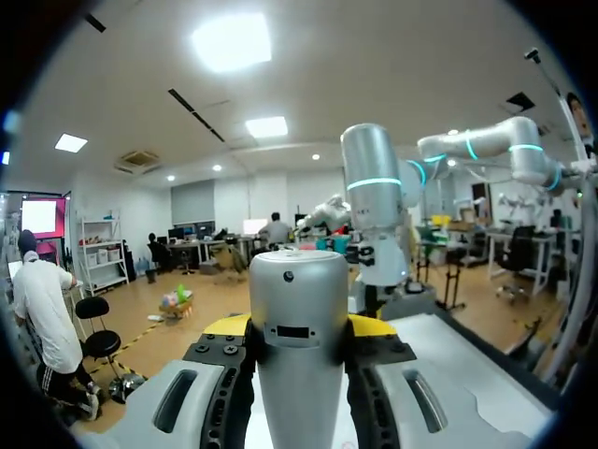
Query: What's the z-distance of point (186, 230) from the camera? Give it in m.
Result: 4.681 m
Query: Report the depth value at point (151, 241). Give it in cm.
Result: 407.0 cm
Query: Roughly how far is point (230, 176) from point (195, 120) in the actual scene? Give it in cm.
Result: 261.4 cm
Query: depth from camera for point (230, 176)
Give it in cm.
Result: 476.7 cm
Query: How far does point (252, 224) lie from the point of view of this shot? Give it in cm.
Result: 457.3 cm
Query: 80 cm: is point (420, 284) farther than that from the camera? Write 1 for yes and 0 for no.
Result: 1
